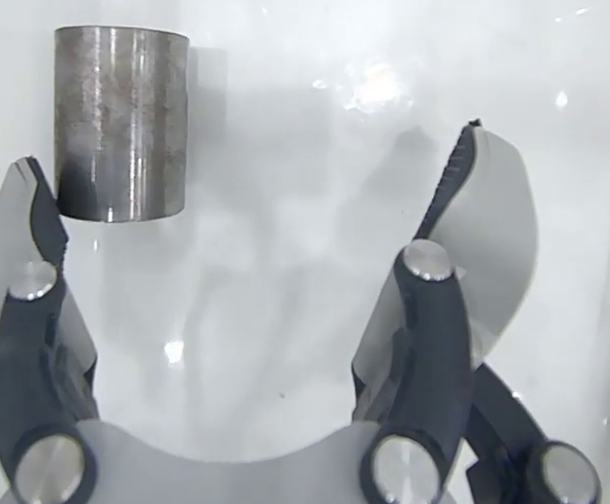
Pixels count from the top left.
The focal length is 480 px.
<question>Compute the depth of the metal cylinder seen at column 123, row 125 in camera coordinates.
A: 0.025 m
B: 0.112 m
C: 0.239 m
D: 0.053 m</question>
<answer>B</answer>
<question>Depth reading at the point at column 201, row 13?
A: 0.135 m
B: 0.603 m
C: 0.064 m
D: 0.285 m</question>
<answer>A</answer>
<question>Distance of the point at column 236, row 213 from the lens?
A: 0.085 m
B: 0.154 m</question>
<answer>B</answer>
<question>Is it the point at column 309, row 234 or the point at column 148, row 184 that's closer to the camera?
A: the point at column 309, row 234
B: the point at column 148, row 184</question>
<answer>B</answer>
